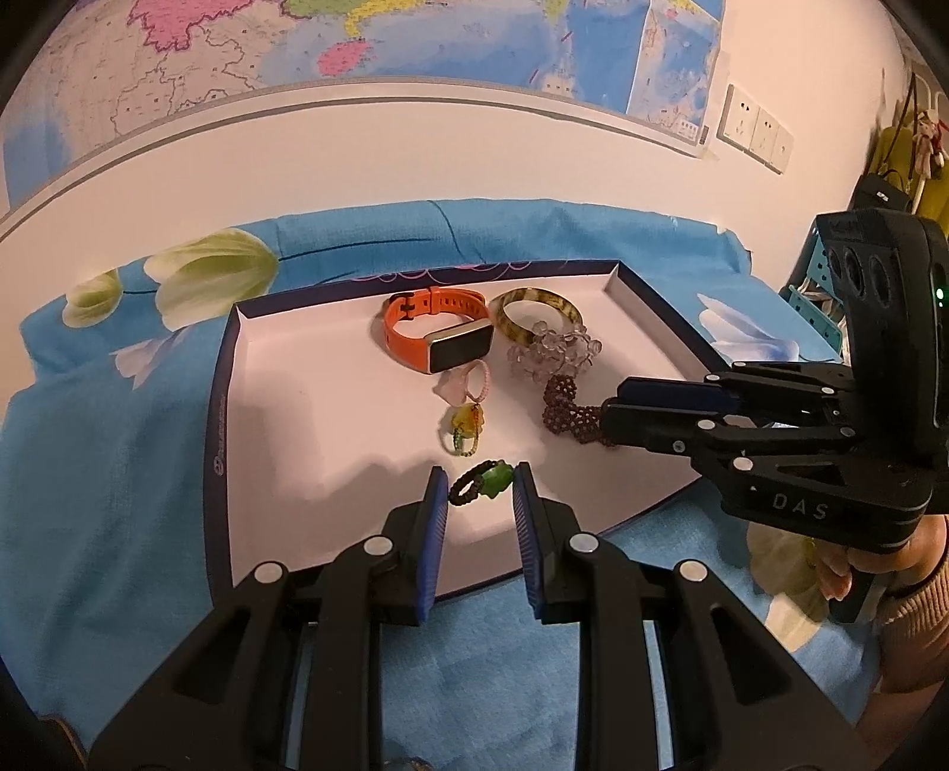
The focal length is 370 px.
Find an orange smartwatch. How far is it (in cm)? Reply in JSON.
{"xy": [446, 349], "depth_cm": 19.5}
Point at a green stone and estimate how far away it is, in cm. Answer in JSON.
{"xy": [499, 477], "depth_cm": 12.4}
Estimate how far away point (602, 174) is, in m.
0.327
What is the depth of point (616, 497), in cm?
16.5
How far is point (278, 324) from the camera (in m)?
0.205
